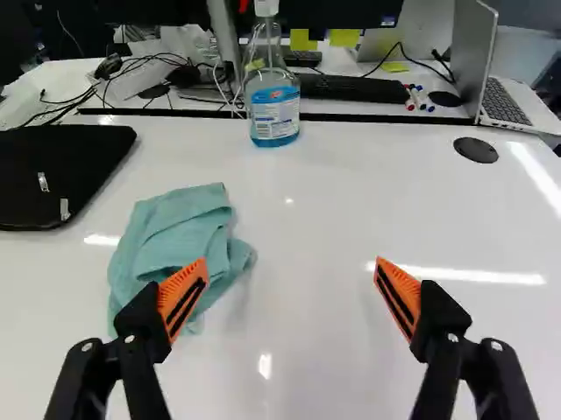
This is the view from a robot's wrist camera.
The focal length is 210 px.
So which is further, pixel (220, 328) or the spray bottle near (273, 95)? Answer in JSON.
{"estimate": "spray bottle near (273, 95)"}
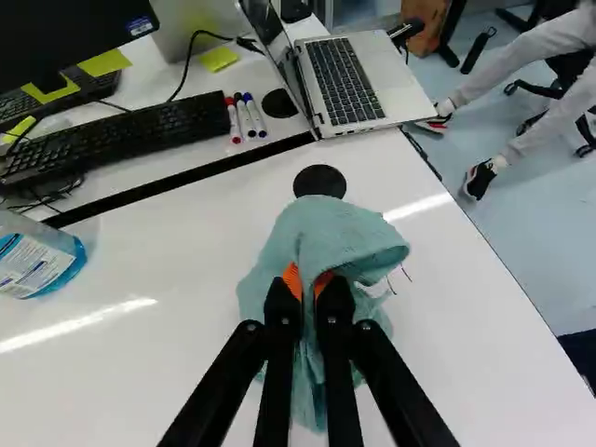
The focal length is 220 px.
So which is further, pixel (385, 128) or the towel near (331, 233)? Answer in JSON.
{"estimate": "pixel (385, 128)"}
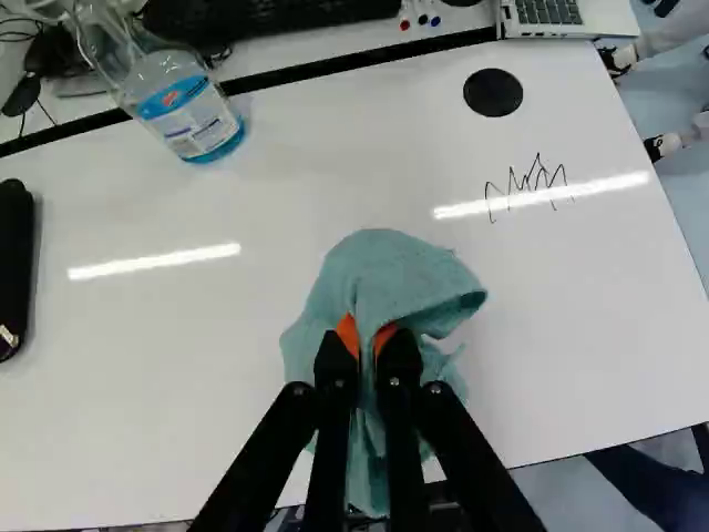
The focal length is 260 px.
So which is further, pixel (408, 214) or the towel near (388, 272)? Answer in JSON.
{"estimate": "pixel (408, 214)"}
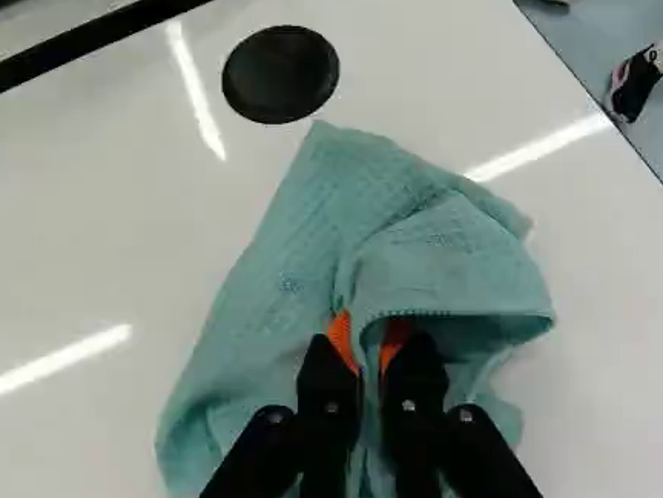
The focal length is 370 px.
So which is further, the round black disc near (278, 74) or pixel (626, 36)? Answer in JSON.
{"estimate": "pixel (626, 36)"}
